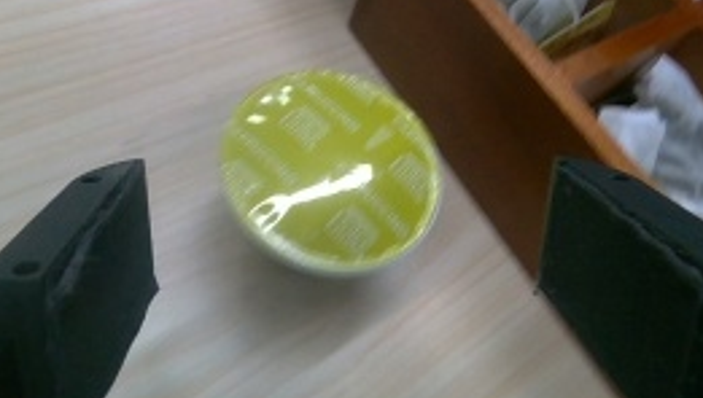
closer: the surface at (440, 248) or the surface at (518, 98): the surface at (518, 98)
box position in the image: (475, 63)
